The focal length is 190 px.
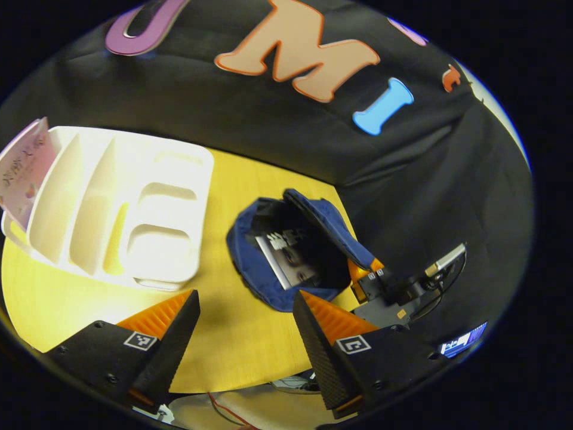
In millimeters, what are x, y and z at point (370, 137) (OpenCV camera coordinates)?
(310, -306, 586)

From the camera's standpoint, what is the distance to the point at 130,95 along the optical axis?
24.7 cm

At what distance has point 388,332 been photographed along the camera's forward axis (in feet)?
0.236

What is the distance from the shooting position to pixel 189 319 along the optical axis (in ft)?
0.328

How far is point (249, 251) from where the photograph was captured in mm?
420

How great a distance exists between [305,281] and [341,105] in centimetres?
54.1

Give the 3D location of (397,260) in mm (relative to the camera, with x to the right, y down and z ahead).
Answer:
(538, 233, 775)

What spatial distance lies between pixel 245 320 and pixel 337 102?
2.133 feet

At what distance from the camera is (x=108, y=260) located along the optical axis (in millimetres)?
230

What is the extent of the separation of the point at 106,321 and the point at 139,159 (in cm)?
33.9

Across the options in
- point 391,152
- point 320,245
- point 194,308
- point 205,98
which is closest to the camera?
point 194,308

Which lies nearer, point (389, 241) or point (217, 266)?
point (217, 266)

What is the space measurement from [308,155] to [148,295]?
0.650 metres

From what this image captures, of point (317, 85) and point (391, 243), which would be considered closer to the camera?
point (317, 85)

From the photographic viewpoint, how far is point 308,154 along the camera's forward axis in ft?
2.086

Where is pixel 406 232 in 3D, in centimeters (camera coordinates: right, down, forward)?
(49.2, 7.2, 66.8)

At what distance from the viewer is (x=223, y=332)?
0.981ft

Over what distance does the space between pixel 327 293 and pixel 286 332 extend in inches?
5.81

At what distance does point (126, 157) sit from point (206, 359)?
1.486 feet

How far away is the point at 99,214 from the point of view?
242mm

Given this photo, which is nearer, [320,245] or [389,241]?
[320,245]

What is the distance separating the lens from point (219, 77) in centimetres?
29.6

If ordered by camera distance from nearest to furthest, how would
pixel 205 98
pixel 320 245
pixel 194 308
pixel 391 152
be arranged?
1. pixel 194 308
2. pixel 205 98
3. pixel 320 245
4. pixel 391 152
